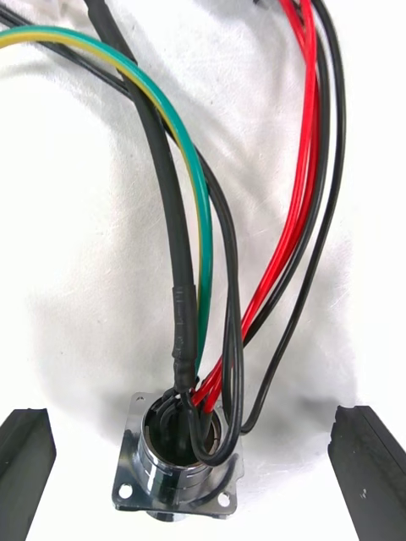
camera depth of the point at (249, 456) (cm) = 11
estimated depth of the point at (73, 448) (cm) = 11
range to the point at (82, 403) (cm) = 11
camera depth of the point at (360, 376) (cm) = 10
camera-to-point at (236, 76) distance (cm) = 9
sensor-to-point at (72, 277) distance (cm) = 10
distance from camera to the point at (284, 274) (cm) = 9
d(the point at (82, 403), the point at (284, 274)) (cm) = 8
